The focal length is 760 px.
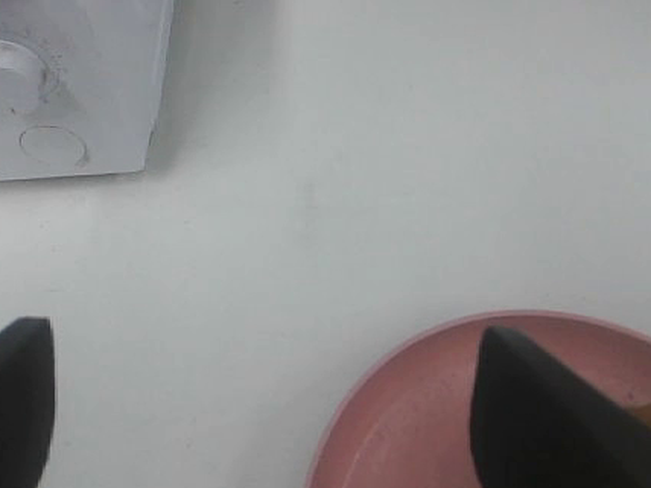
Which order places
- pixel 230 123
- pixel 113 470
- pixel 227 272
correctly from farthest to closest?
pixel 230 123 → pixel 227 272 → pixel 113 470

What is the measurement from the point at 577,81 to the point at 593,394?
1.313 ft

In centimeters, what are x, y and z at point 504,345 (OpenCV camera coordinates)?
(2.6, 1.5, 11.6)

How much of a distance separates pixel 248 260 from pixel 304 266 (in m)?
0.03

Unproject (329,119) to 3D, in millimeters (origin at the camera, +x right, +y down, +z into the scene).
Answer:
(2, -77, 466)

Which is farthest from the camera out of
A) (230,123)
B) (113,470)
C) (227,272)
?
(230,123)

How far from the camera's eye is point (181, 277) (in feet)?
1.36

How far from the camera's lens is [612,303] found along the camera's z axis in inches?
15.32

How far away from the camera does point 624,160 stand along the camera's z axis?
43.4 cm

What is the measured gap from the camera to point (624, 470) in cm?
8.6

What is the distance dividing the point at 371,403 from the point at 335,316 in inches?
2.13

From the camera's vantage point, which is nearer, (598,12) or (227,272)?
(227,272)

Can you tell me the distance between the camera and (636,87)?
462 millimetres

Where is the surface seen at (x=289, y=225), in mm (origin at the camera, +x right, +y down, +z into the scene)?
(-20, -10, 426)

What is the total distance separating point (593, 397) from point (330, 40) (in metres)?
0.43

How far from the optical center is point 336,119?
46.6cm

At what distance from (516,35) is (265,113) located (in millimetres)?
170

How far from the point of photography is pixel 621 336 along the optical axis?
35.5 cm

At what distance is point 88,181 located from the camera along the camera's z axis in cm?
45.5

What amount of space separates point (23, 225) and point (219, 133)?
0.13 m

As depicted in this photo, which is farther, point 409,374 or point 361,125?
point 361,125

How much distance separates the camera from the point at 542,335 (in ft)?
1.19

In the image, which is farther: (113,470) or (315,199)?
(315,199)
